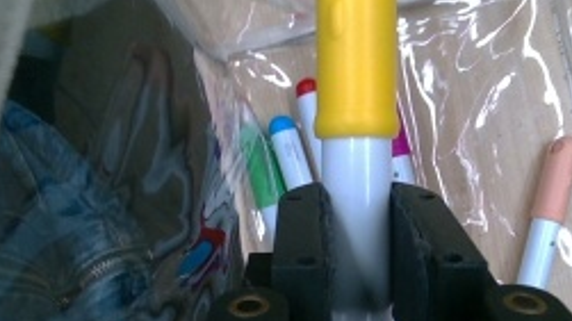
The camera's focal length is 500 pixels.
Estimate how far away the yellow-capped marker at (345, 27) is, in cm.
10.9
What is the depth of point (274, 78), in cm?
28.2
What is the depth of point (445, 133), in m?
0.277
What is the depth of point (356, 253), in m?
0.099
